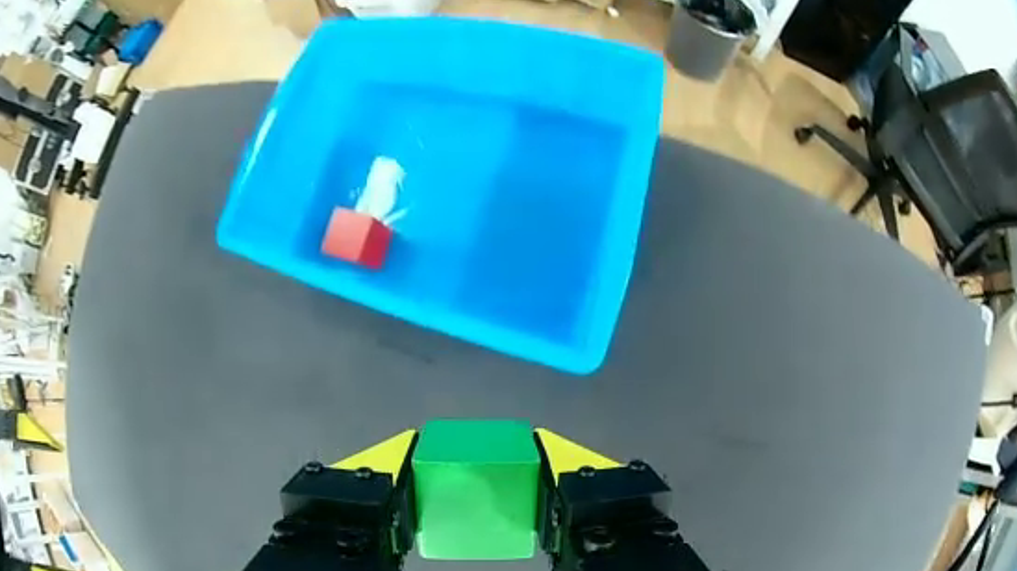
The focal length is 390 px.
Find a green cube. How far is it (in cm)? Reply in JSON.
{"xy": [475, 468], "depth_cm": 10.2}
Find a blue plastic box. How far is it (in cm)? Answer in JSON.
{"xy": [521, 130], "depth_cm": 24.2}
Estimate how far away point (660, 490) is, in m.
0.080
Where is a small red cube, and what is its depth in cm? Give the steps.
Position in the image: (356, 240)
Edges: (350, 260), (365, 214)
Size in the image = sqrt((365 - 350)**2 + (260 - 214)**2) = 48 px
Real size ~ 2.8 cm
Depth = focal length * real size / size in the image = 390 * 2.8 / 48 = 22.8 cm
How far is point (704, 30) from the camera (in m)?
0.756
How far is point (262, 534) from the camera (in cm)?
23.5
